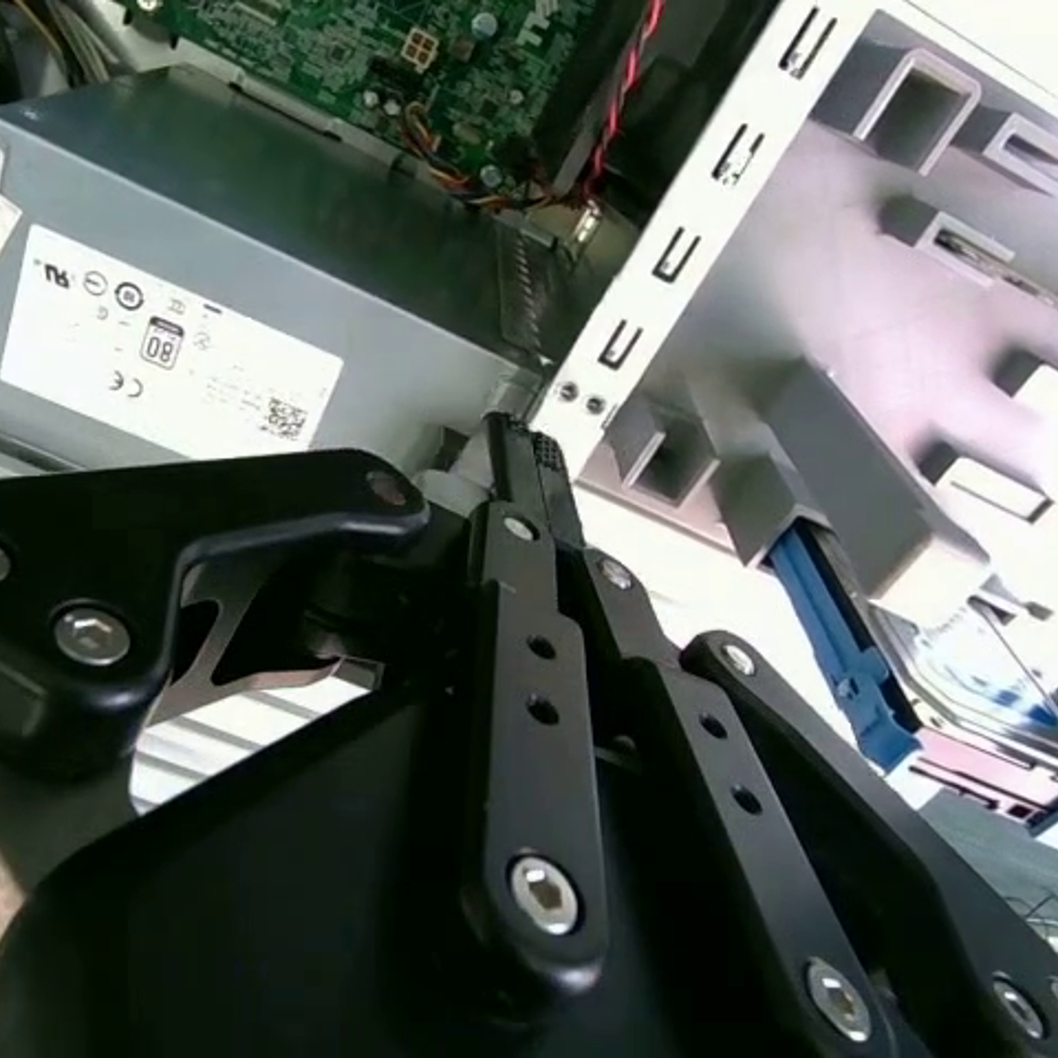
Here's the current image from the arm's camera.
[request] Estimate the physical length of the white sticker seen at 128,351 from the picture. Write numbers in words.
[reply] Eight centimetres
[request] what depth is the white sticker seen at 128,351 at
Write numbers in words.
[reply] Twenty-one centimetres
